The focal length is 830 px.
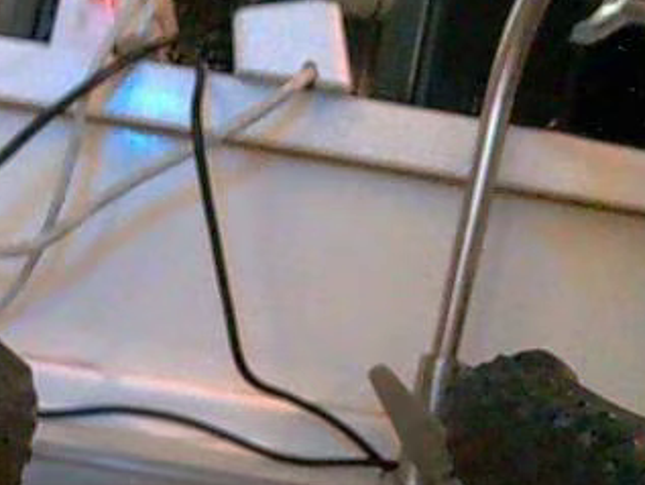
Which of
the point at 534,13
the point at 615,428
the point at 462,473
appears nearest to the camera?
the point at 615,428

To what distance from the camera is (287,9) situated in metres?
0.487

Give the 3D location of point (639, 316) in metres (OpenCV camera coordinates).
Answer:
(0.208, 0.051, 0.573)

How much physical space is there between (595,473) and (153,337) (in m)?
0.461

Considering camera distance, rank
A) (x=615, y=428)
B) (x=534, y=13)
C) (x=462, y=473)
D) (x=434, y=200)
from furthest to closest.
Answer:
1. (x=434, y=200)
2. (x=534, y=13)
3. (x=462, y=473)
4. (x=615, y=428)

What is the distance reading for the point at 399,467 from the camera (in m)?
0.501

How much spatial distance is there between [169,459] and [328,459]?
106 mm

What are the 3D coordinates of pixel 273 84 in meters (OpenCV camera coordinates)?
(-0.030, -0.093, 0.493)

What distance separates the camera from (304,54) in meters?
0.487

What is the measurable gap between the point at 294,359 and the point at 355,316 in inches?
1.91

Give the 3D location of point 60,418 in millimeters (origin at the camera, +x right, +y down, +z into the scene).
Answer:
(-167, 112, 494)

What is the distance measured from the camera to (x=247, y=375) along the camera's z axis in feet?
1.495

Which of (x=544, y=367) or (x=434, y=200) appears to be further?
(x=434, y=200)

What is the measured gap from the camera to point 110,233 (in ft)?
1.655

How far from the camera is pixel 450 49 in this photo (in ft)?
2.060

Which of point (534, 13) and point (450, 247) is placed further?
point (450, 247)

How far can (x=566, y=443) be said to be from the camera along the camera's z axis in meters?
0.083

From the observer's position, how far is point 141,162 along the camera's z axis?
1.667ft

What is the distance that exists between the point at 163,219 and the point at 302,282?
98 mm

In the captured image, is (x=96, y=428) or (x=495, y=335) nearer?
(x=96, y=428)

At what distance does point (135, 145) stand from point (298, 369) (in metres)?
0.179

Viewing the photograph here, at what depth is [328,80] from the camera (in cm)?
48.8

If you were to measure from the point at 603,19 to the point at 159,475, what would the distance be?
1.017ft
